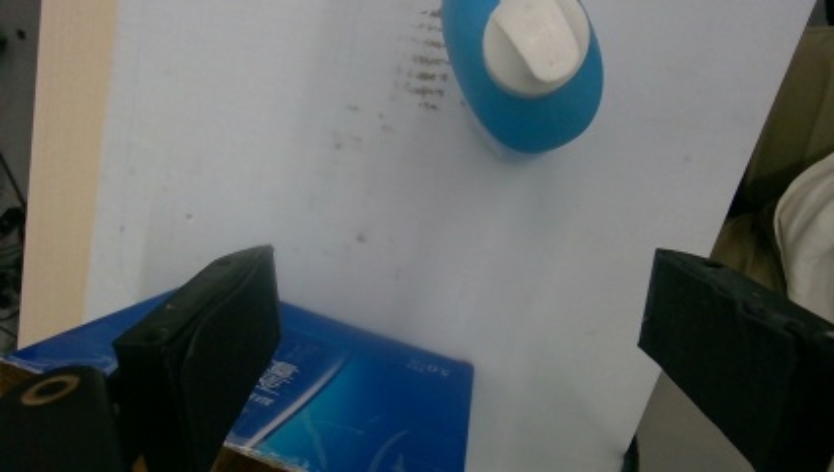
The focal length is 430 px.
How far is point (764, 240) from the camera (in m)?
0.437
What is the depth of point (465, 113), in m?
0.323
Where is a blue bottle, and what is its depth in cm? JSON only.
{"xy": [522, 46], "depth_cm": 12.7}
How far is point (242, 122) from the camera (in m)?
0.351
